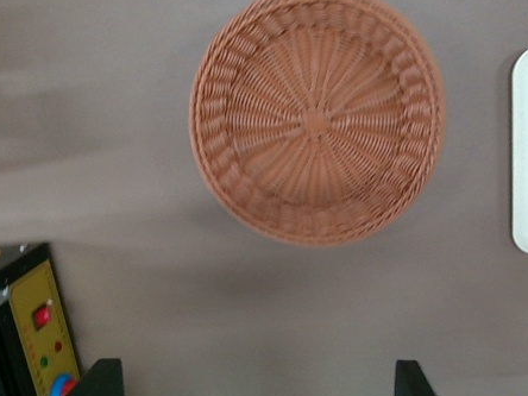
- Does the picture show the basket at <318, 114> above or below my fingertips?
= Above
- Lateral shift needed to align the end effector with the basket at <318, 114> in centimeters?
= right: 4.1
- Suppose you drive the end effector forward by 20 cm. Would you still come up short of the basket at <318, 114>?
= Yes
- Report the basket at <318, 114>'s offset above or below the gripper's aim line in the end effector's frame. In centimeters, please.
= up: 11.1
